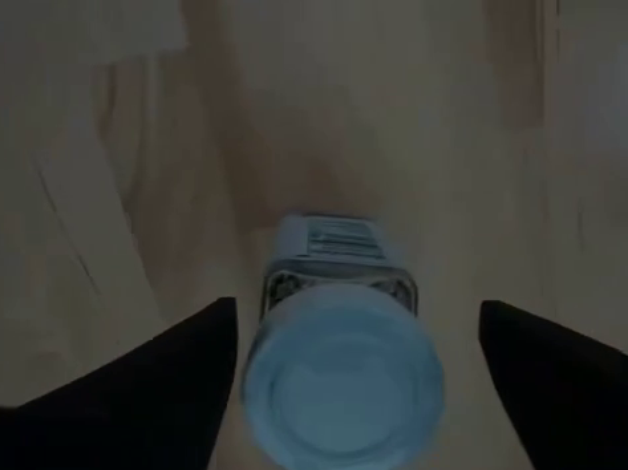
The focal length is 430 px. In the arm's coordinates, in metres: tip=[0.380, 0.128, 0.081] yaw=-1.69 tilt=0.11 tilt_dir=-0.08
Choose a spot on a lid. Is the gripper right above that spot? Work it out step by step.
Lid: at (344, 373)
Spot straight below the gripper: (367, 314)
Offset right in the image ≈ -0.006 m
Offset up in the image ≈ -0.005 m
Image right, in the arm's axes = (cos(yaw), sin(yaw)) = (cos(-1.69), sin(-1.69)) = (-0.119, -0.993)
Image up, in the arm's axes = (-sin(yaw), cos(yaw)) = (0.993, -0.119)
Move = offset right * image right + offset up * image up = -0.006 * (-0.119, -0.993) + (-0.005) * (0.993, -0.119) = (-0.004, 0.007) m
New position = tip + move = (0.380, 0.128) + (-0.004, 0.007) = (0.376, 0.135) m
Distance to move = sqrt((-0.004)^2 + 0.007^2) = 0.008 m
Lined up (within 0.02 m)? 0.008 < 0.02, so yes
